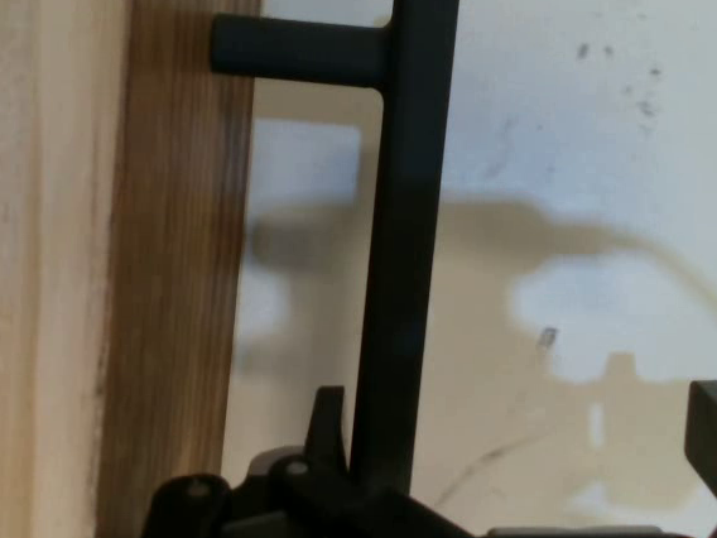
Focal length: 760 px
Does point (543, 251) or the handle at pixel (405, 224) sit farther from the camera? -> Point (543, 251)
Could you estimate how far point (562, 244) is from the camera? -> 238 mm
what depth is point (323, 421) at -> 155 mm
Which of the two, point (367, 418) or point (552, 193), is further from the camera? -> Point (552, 193)
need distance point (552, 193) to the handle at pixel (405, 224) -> 92 mm
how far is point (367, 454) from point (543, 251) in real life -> 101 mm
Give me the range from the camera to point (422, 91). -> 160 mm
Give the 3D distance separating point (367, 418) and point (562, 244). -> 102 mm
